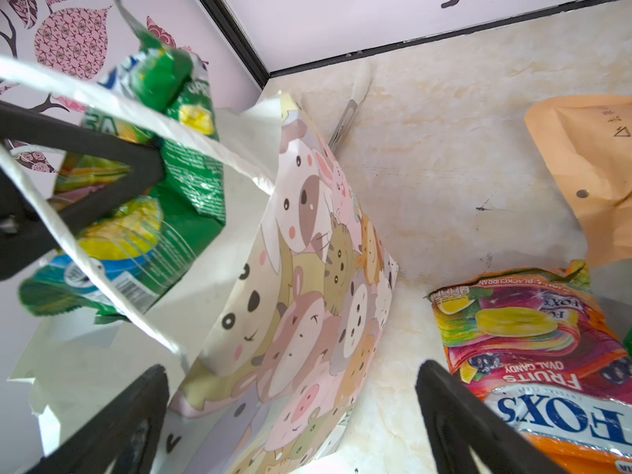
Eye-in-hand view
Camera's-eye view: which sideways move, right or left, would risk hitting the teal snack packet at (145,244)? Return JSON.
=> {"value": "left"}
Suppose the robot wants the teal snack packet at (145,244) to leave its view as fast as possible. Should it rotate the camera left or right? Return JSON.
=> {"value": "right"}
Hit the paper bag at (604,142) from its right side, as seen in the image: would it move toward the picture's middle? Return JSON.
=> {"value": "yes"}
